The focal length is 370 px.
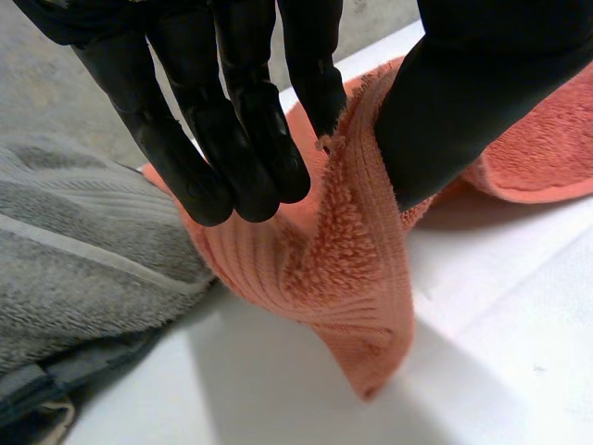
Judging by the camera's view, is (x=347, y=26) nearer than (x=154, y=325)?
No

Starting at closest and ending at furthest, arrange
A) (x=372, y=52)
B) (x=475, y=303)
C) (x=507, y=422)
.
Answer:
1. (x=507, y=422)
2. (x=475, y=303)
3. (x=372, y=52)

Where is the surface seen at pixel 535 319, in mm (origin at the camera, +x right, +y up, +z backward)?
(86, -34, -131)

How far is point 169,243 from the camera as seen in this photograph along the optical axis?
0.686ft

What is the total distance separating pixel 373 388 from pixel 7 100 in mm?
589

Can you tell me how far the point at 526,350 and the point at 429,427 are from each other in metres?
0.043

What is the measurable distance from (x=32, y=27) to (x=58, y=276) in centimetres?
45.3

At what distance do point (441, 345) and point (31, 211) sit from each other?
0.699 ft

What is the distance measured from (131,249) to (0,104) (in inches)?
17.41

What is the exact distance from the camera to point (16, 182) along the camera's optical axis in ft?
0.681

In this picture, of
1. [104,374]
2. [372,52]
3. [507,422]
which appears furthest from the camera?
[372,52]

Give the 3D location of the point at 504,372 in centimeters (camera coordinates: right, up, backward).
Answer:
(7.0, -4.9, -12.1)

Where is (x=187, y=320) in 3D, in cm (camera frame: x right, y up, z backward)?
(-5.8, -5.0, -19.2)

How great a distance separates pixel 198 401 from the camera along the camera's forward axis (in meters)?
0.154

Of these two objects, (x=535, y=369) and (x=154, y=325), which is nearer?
(x=535, y=369)

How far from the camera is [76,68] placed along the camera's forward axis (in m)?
0.490

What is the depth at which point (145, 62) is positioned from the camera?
102mm

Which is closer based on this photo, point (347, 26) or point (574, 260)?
point (574, 260)

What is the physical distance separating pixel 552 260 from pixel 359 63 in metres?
0.505

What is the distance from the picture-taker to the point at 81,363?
17.3 cm

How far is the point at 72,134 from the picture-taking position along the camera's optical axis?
0.526 metres

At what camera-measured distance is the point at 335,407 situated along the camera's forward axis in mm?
131

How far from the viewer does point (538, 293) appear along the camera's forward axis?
13.8 cm
